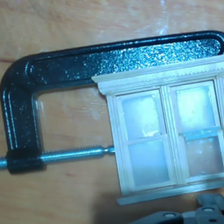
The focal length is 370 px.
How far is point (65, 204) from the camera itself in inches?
17.75

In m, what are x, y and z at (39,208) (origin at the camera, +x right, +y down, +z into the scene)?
(-0.086, 0.116, 0.453)

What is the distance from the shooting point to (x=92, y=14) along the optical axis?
0.456m

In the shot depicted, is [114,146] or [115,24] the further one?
[115,24]

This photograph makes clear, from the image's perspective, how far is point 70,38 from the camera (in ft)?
1.497

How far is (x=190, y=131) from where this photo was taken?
0.431 metres

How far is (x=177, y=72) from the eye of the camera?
0.416 meters

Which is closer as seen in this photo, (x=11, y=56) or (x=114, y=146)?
(x=114, y=146)

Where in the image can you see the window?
(172,137)

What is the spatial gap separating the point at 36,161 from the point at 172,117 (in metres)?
0.164

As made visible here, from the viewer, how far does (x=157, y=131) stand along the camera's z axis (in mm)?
430

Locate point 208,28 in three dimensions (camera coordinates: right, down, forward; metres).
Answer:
(0.119, -0.103, 0.447)

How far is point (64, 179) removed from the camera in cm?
45.2

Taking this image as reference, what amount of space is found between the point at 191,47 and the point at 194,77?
0.131ft

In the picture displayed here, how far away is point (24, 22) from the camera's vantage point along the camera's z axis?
1.509 feet

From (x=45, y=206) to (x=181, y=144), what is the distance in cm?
18.0

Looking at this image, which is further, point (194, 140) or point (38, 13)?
point (38, 13)

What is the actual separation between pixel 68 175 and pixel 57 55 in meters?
0.144
